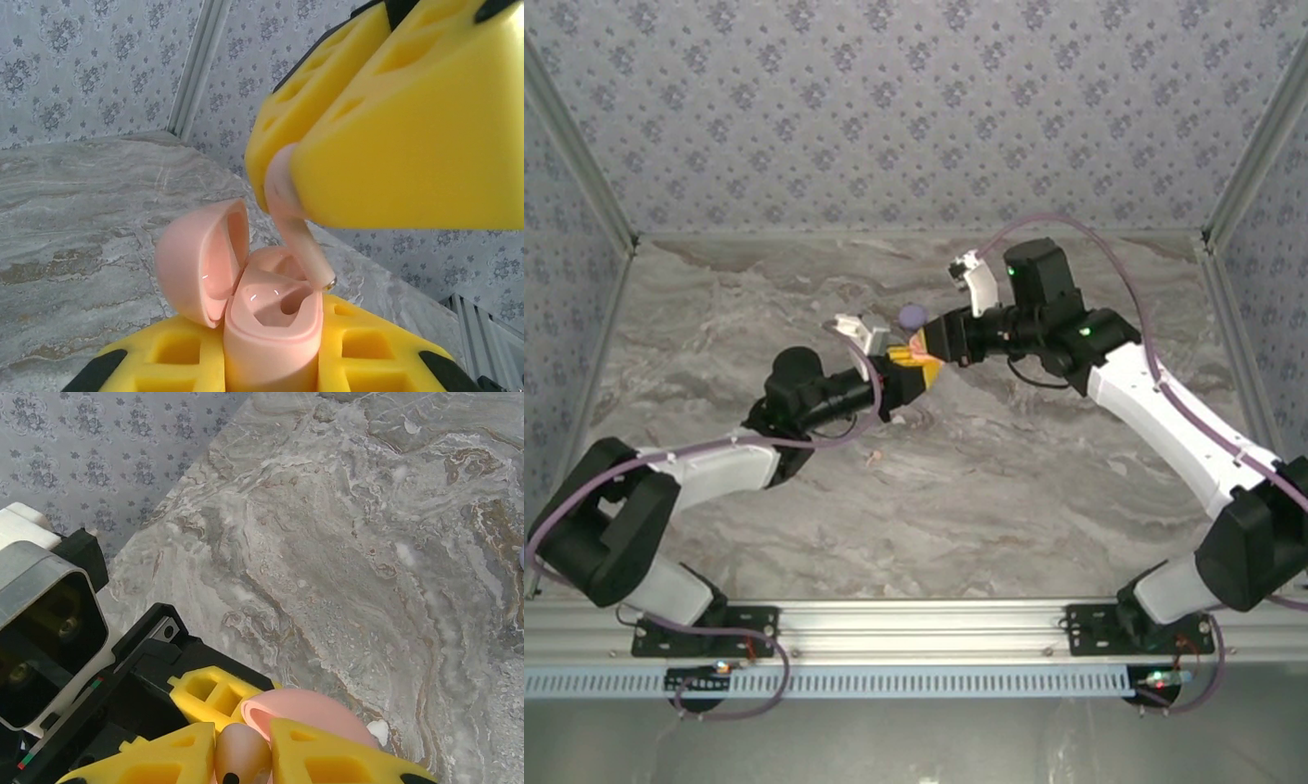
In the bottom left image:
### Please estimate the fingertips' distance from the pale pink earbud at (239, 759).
around 1.0 cm

